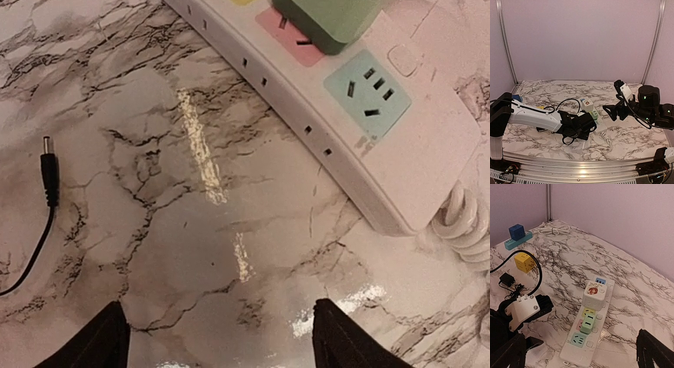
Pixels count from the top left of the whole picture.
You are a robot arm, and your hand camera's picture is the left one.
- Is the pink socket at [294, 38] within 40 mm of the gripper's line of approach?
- nope
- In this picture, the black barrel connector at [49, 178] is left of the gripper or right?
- Hmm, left.
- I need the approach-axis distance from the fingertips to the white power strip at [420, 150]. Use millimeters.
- 38 mm in the pointing direction.
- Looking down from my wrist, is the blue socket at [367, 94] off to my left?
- nope
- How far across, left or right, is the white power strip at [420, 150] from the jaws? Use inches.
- Something like 3.5 in right.
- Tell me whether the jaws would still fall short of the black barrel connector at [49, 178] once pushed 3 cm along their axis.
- yep
